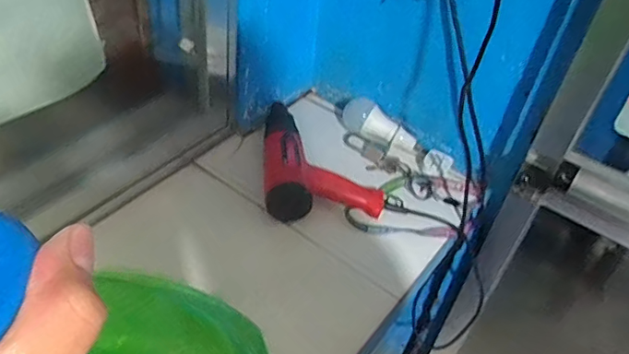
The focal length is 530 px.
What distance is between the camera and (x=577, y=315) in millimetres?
1625

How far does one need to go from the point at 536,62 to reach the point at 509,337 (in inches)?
45.98

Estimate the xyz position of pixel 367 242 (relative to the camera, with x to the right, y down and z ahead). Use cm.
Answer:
(8.2, 10.1, 82.0)

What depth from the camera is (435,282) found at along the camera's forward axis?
110.0 cm

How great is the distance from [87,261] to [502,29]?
733 millimetres

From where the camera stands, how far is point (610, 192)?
679 mm

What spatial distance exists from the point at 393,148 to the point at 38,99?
0.577 m

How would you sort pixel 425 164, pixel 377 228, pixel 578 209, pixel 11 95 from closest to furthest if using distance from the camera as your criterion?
pixel 11 95 → pixel 578 209 → pixel 377 228 → pixel 425 164

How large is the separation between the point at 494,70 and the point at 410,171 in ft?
0.719

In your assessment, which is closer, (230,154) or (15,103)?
(15,103)

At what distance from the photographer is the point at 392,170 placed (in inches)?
36.71

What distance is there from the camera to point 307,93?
3.488ft

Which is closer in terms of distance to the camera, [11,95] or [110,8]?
[11,95]

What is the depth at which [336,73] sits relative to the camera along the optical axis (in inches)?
40.03

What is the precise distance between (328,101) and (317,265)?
37.6 centimetres

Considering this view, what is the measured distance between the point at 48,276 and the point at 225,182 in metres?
0.742

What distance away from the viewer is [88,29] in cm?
63.2

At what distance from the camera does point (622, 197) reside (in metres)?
0.673

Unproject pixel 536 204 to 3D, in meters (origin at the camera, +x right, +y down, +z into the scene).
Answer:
(0.341, 0.042, 0.820)

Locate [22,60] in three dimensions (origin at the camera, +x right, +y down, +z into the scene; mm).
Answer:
(-318, -127, 581)

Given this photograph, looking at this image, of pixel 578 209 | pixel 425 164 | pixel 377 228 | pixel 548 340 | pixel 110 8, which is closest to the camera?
pixel 578 209

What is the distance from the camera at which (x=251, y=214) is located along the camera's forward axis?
33.33 inches

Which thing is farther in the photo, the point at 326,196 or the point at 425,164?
the point at 425,164
